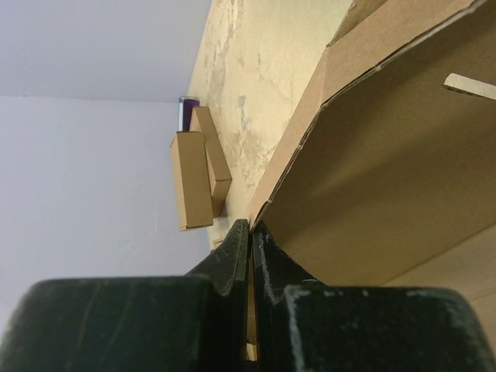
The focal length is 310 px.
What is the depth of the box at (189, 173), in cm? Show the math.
True size ≈ 17.9 cm
Endpoints: (185, 132), (196, 227)
Size in the image = √((196 − 185)² + (227 − 132)²) = 96 px
Depth = focal length × true size / size in the image = 310 × 17.9 / 96 = 57.8 cm
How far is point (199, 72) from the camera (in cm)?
69.4
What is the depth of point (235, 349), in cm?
6.2
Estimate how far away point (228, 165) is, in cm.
56.2
